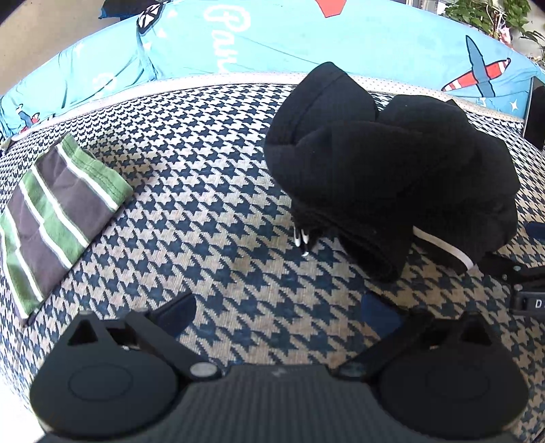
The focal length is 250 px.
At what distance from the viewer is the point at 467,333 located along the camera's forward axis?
0.235ft

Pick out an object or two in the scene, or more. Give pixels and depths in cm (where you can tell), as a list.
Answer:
- houndstooth cover (218, 211): 22.5 cm
- crumpled black hooded garment (384, 177)
- folded green-and-grey striped garment (58, 211)

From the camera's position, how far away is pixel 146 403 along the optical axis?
4.3 centimetres

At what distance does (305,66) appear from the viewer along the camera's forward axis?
0.366 meters

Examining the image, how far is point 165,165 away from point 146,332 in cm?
23.8

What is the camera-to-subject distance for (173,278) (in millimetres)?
187

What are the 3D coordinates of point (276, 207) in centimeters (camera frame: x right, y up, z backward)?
(-0.2, 2.4, -22.5)

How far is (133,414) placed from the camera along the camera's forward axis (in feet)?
0.127

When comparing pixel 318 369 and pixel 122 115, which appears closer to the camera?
pixel 318 369

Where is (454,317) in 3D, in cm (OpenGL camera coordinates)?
(13.4, -6.3, -15.3)

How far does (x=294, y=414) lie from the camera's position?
0.045 m

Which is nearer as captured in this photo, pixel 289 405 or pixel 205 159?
pixel 289 405

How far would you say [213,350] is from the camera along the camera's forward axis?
15.4cm

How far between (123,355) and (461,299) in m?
0.218

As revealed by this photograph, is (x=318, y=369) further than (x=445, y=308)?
No

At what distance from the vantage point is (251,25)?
12.68 inches

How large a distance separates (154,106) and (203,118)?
0.124 meters

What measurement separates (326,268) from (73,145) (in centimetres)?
35.1
